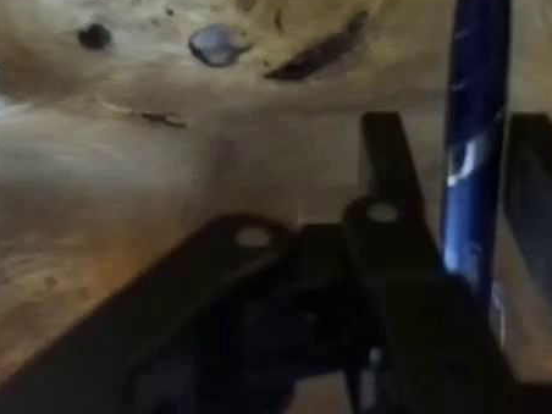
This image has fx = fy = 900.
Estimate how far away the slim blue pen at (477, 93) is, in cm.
15.3
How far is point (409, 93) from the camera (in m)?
0.195
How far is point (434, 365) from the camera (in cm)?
8.9
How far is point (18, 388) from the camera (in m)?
0.092
